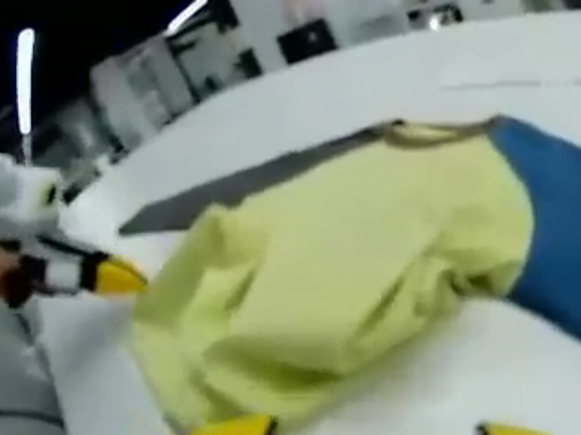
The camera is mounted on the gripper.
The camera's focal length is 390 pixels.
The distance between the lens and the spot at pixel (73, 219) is 105.6 centimeters.
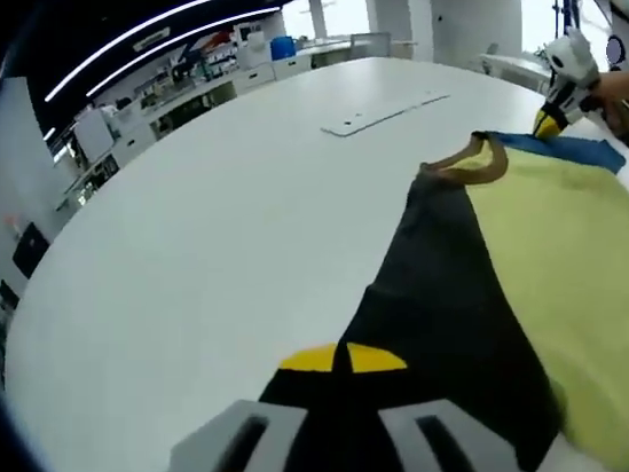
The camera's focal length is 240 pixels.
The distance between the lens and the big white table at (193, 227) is 23.8 centimeters.
